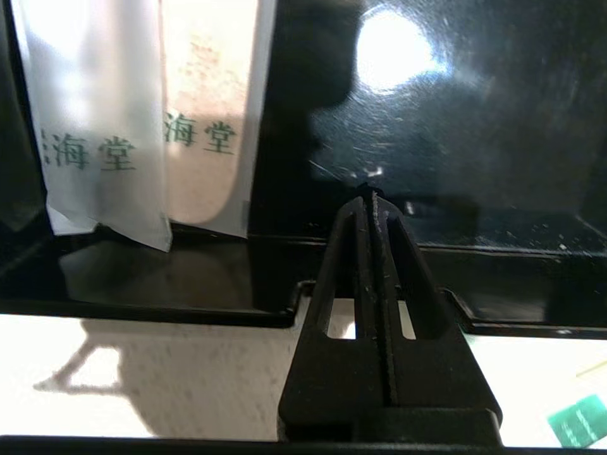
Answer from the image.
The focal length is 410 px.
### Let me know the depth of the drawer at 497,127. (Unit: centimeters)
About 12.8 cm.

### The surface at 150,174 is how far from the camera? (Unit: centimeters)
About 12.6 cm.

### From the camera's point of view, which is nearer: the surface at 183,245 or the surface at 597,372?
The surface at 183,245.

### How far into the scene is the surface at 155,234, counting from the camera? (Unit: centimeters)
About 13.3 cm.

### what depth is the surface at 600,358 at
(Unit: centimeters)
About 16.3 cm.

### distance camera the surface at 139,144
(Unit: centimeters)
About 12.1 cm.

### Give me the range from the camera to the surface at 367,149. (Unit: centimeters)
About 13.2 cm.

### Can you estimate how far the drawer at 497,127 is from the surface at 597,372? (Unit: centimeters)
About 12.0 cm.

